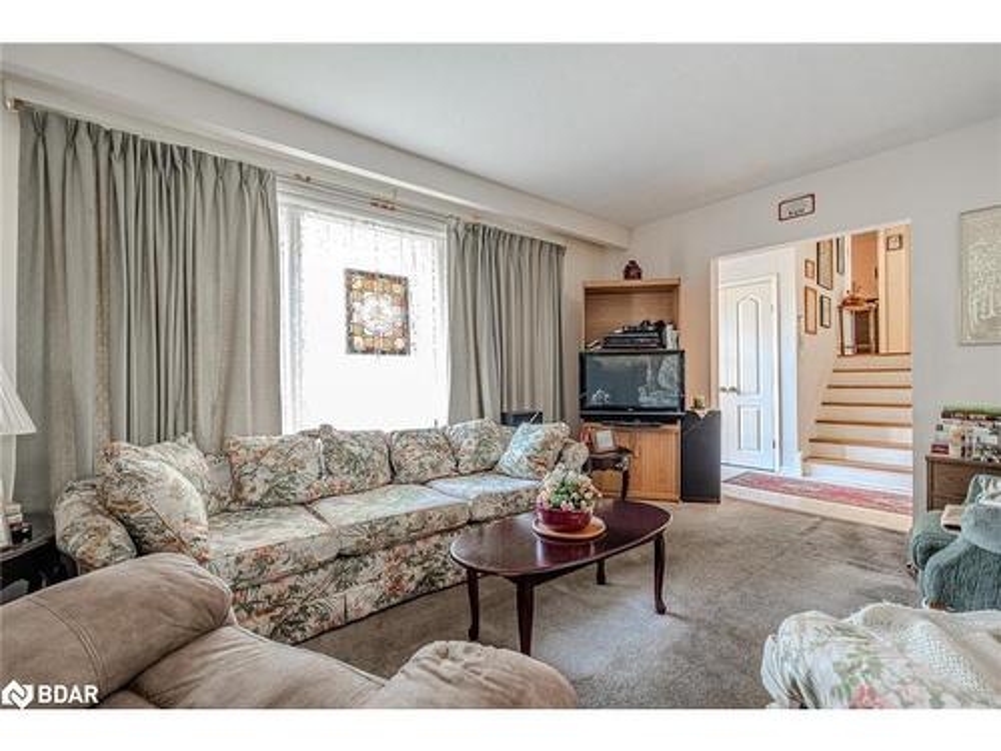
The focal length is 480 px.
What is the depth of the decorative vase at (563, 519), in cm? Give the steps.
Edges: (535, 514), (590, 520)
Physical size ≈ 23.4 cm
Apparent size = √((590 − 535)² + (520 − 514)²) = 55 px
Depth = focal length × physical size ÷ apparent size = 480 × 23.4 ÷ 55 = 204.2 cm
